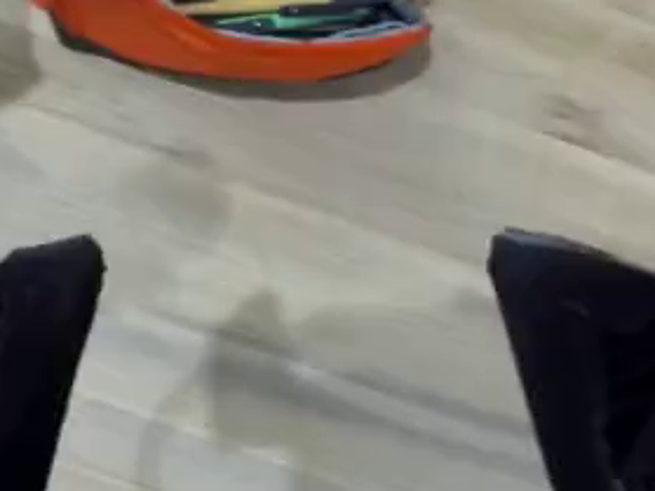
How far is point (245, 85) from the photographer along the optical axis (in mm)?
514

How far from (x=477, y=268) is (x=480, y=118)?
9.2 cm

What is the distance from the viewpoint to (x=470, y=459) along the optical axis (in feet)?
1.685

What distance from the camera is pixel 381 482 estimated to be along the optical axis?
0.508 m

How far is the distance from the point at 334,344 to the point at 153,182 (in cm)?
14.3

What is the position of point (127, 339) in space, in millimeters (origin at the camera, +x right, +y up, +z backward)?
(-116, -54, -498)

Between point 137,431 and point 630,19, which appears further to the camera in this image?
point 630,19

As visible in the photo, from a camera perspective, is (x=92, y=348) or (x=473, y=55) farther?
(x=473, y=55)

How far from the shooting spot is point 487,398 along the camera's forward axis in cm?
51.7

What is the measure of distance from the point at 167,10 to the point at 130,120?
0.325 feet

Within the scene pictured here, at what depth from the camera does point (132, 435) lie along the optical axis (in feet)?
1.626

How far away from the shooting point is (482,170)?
1.722 ft

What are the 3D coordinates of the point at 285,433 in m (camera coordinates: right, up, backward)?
(-0.025, -0.108, -0.504)

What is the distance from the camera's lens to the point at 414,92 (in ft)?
1.717

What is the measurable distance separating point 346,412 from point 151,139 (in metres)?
0.197

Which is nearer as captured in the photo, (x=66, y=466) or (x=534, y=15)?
(x=66, y=466)

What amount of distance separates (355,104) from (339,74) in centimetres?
4.6

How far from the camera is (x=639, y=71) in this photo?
21.21 inches

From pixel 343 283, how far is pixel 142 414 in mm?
139

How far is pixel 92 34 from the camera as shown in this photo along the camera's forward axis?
0.465 meters

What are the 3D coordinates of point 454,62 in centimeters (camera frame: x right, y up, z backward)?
(7.8, 11.3, -52.7)
